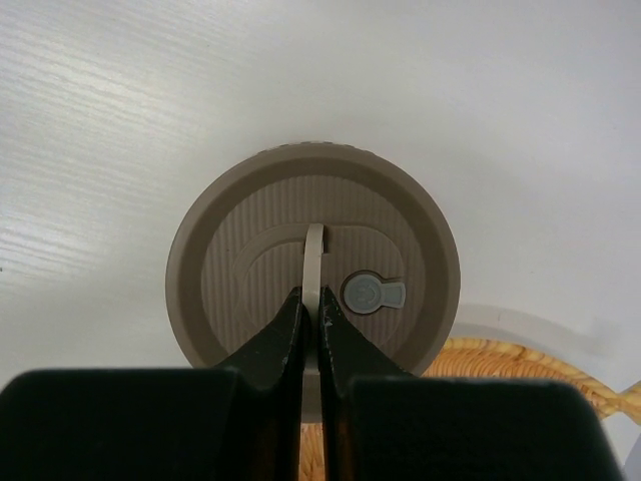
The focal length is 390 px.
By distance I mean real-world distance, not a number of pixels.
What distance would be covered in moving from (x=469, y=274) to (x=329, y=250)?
0.423 feet

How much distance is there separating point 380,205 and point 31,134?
0.526 ft

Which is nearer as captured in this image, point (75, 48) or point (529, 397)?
point (529, 397)

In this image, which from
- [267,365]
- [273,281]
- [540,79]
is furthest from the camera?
[540,79]

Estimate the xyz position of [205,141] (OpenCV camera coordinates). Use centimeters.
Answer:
(-5.7, -5.1, 19.4)

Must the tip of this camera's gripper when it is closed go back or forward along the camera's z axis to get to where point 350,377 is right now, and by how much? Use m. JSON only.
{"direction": "back", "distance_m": 0.074}

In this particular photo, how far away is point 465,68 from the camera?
0.217 metres

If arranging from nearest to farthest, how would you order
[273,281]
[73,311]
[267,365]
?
[267,365]
[273,281]
[73,311]

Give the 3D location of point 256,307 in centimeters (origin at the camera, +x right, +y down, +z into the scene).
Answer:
(-2.5, 2.5, 15.7)

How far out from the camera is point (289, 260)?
15.6 centimetres

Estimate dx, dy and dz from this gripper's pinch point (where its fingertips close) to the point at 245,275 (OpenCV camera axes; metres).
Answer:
(-0.026, -0.008, 0.008)

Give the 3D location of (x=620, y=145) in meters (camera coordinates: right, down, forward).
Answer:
(0.196, -0.064, 0.253)

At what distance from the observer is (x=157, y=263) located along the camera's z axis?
202 mm

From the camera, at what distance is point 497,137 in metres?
0.231

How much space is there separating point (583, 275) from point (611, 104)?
113mm

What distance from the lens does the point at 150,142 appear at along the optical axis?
18.9 cm

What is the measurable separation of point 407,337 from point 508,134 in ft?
0.482

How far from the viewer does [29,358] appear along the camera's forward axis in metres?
0.198

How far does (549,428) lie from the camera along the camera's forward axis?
3.1 cm

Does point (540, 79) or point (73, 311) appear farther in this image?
point (540, 79)

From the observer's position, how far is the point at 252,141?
0.200 meters

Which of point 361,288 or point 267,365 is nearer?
point 267,365

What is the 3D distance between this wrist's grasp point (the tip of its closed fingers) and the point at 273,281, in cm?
1.8

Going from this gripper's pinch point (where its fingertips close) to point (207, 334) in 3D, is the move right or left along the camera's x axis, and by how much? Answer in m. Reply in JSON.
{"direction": "left", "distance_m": 0.041}

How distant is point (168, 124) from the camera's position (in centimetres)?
18.9

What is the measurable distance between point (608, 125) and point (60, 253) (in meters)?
0.326

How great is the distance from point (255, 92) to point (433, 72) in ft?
0.319
